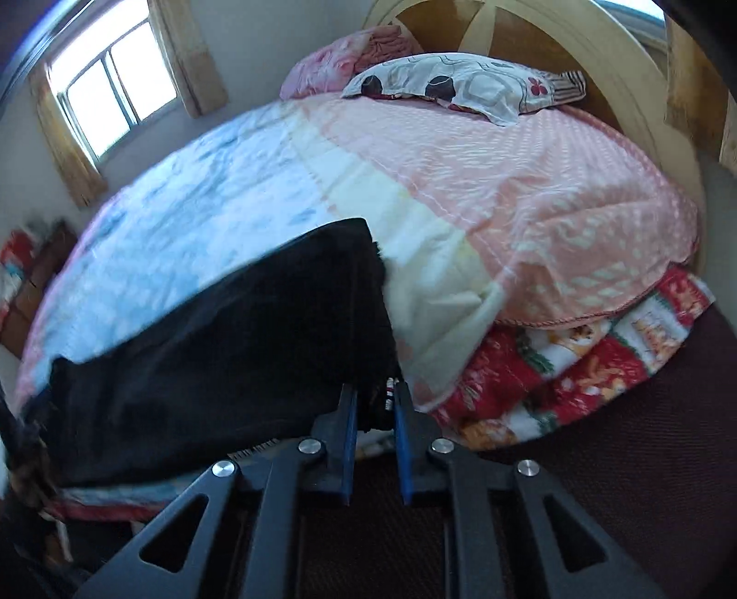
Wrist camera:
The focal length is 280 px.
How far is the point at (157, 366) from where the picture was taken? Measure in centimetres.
19 cm
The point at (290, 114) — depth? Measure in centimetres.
69 cm
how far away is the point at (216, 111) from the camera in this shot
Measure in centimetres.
152 cm
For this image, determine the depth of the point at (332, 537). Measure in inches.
5 in
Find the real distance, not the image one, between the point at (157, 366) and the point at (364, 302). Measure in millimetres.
195 mm
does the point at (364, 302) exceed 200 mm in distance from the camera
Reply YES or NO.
NO
